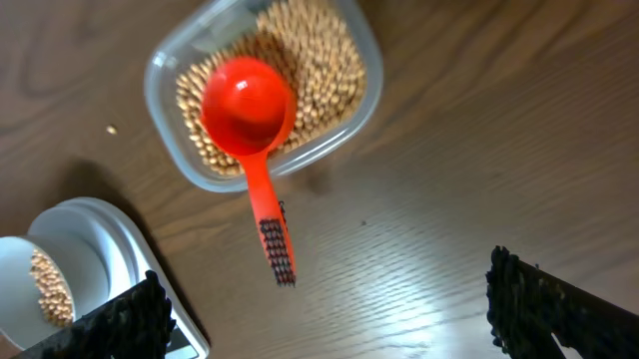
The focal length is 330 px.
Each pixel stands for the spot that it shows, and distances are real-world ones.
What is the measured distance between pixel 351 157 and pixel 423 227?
0.084 metres

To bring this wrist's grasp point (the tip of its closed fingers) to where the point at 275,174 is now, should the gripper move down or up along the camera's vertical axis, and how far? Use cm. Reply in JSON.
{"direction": "up", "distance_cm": 3.7}

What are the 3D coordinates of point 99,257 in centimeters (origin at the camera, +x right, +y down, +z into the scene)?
(-21.5, 8.0, 31.9)

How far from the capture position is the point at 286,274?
225 mm

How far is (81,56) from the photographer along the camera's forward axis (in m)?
0.332

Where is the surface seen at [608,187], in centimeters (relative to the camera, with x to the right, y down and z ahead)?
(20.7, 0.7, 22.7)

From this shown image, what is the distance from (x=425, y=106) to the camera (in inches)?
9.90

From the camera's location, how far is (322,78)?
225 mm

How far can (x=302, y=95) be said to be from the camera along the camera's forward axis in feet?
0.753

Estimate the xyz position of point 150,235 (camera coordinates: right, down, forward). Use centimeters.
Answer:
(-17.9, 6.3, 34.8)

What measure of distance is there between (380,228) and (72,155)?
34.5 centimetres

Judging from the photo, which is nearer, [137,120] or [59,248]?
[59,248]

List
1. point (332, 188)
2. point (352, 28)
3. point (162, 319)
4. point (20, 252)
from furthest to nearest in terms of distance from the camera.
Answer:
point (20, 252), point (332, 188), point (352, 28), point (162, 319)

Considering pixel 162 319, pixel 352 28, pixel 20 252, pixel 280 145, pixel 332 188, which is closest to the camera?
pixel 162 319

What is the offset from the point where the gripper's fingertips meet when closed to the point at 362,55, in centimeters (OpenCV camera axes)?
(2.9, -11.0, 10.4)

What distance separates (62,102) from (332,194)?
314 mm

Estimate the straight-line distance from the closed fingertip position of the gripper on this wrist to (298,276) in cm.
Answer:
22.2

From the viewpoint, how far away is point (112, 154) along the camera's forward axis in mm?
343

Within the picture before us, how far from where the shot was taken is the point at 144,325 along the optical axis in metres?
0.086

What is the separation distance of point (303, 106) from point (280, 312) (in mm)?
208

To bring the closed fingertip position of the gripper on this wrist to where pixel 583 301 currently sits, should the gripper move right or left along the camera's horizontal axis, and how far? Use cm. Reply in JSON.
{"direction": "right", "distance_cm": 5.2}

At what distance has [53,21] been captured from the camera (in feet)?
1.095

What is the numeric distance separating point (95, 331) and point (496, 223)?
262mm

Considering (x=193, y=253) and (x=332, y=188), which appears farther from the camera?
(x=193, y=253)

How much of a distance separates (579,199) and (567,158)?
0.106 ft

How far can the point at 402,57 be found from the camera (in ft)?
0.820

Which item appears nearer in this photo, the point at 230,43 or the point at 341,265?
the point at 230,43
